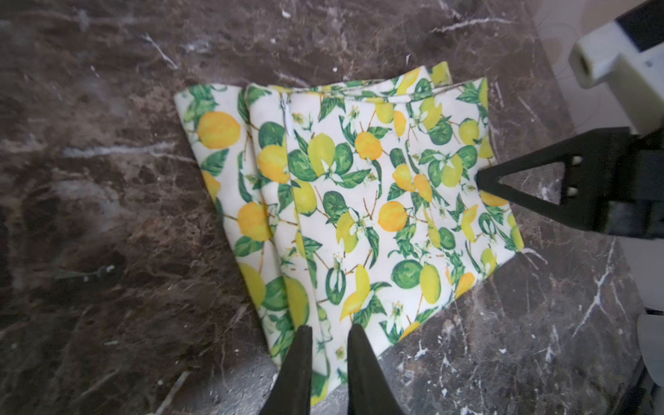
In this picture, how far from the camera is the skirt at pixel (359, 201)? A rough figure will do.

I'd estimate 16 centimetres.

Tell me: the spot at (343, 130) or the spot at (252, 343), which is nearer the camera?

The spot at (252, 343) is nearer the lens.

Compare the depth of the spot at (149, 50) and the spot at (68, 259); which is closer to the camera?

Pretty sure it's the spot at (68, 259).

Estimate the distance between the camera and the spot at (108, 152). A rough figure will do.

I'd say 12 centimetres.

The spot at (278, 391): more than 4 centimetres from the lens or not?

Yes

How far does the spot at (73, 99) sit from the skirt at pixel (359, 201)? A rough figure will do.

roughly 17 centimetres

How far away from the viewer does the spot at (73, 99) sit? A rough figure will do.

12 centimetres from the camera.

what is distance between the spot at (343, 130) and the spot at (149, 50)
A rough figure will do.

Around 13 centimetres.

